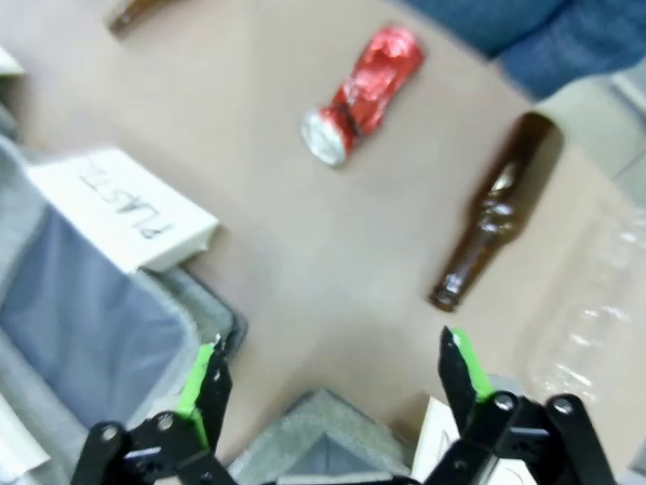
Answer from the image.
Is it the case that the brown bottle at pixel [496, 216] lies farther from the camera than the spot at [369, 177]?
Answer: no
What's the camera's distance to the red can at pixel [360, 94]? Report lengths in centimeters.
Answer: Estimated at 30.8 centimeters.
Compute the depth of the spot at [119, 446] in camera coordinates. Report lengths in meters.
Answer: Depth: 0.086 meters.
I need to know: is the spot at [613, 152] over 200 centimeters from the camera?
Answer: no
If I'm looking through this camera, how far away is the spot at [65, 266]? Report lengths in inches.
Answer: The camera is 12.6 inches from the spot at [65, 266].
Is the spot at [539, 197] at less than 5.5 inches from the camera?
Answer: no
